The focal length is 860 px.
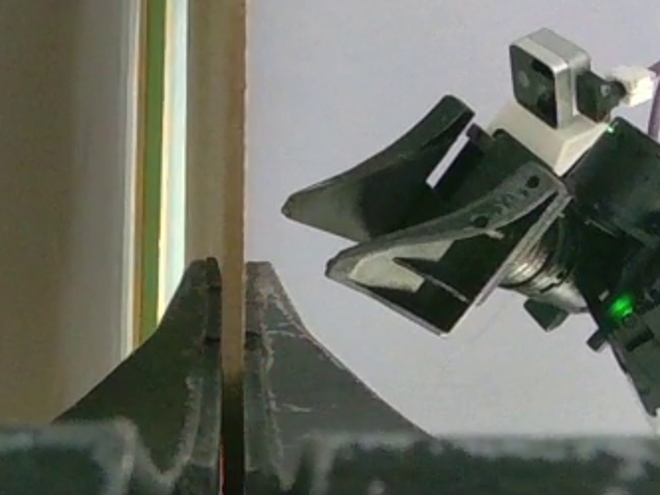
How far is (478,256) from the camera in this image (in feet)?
1.476

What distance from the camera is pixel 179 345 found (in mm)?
103

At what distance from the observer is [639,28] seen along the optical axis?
2.689 ft

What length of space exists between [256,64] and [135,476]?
2.693 ft

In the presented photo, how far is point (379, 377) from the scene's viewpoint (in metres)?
0.942

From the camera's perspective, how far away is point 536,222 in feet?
1.454

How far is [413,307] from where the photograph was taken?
453mm

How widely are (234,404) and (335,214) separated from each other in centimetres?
40.1

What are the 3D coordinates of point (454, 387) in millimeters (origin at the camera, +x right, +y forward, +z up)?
(130, 941, -147)

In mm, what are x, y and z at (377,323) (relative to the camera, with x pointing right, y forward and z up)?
(47, 919, -79)

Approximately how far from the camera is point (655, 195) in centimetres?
51.1

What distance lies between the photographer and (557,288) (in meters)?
0.523

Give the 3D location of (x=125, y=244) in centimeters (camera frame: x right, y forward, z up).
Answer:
(-9.7, 39.6, 0.1)

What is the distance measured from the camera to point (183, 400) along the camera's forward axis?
0.284ft

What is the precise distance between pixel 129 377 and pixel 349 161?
0.778 m
